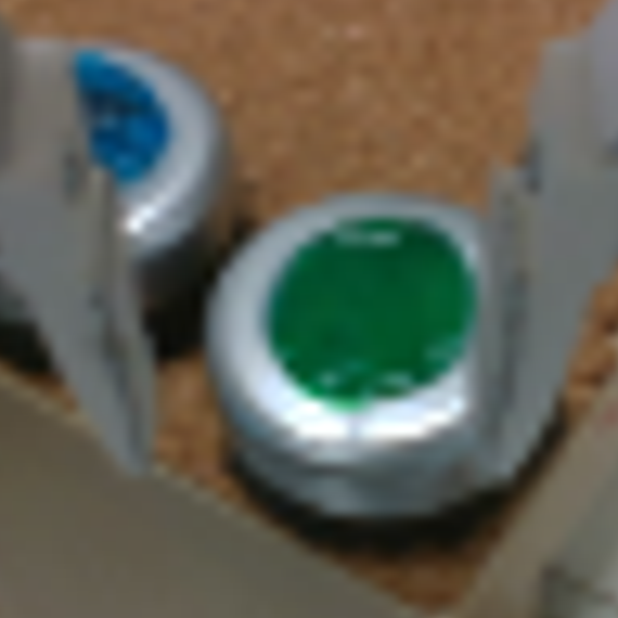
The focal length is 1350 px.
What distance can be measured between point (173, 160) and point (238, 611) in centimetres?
11.7

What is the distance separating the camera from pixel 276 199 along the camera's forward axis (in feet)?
1.058

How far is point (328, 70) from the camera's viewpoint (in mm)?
346

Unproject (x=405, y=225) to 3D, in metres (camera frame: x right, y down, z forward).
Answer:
(0.019, -0.016, 0.261)

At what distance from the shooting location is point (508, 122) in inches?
12.96

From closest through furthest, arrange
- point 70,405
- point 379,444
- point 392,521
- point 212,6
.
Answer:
point 379,444, point 392,521, point 70,405, point 212,6

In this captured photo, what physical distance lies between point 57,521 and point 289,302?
0.477ft

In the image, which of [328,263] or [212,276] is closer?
[328,263]

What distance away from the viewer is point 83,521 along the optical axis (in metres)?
0.354

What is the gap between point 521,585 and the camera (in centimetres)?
29.0

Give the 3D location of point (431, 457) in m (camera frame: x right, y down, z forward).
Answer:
(0.022, 0.027, 0.241)

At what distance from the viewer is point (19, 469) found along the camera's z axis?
0.354 m

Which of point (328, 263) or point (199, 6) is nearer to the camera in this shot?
point (328, 263)

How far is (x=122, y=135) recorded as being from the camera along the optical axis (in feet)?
0.929

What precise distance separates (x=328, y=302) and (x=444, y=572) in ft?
0.189

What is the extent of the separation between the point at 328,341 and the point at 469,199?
0.265 ft

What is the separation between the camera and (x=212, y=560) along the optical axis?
31.1 centimetres

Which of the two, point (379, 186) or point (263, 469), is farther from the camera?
point (379, 186)

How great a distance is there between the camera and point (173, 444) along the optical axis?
0.283m

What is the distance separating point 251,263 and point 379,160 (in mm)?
72

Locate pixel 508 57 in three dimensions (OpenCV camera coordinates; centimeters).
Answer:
(5.0, -6.3, 34.1)

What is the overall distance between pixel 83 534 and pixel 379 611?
0.122 meters

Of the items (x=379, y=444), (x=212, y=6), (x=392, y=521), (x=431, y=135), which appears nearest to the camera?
(x=379, y=444)
